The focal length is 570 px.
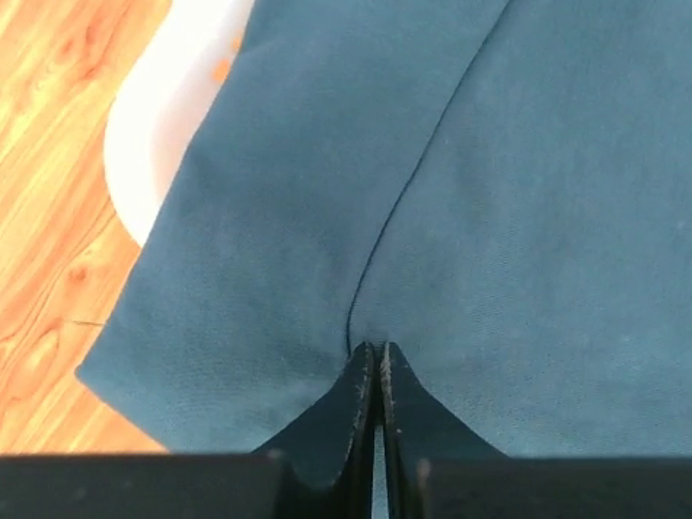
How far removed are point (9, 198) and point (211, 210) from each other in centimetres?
18.9

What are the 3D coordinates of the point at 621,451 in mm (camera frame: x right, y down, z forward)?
(82, 57, 160)

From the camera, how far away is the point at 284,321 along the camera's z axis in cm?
14.7

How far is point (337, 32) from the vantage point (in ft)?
0.486

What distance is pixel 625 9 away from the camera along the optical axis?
0.480 feet

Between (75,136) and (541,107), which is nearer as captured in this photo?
(541,107)

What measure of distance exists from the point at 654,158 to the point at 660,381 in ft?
0.211

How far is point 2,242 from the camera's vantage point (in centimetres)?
28.6

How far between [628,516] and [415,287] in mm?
121

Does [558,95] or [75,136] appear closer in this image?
[558,95]

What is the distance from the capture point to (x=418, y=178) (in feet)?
0.492

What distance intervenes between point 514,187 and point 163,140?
0.101m

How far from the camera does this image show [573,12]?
14.7cm

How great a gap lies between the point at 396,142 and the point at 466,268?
3.9 centimetres

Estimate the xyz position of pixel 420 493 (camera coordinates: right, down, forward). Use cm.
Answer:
(0.5, 1.6, 3.8)

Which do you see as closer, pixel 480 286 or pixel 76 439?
pixel 480 286

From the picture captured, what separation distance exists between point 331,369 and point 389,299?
24mm

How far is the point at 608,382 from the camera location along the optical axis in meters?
0.157

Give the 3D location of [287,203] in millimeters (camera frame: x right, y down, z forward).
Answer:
(-15, -14, 148)

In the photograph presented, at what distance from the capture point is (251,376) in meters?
0.146

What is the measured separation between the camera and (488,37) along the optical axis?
0.148 m
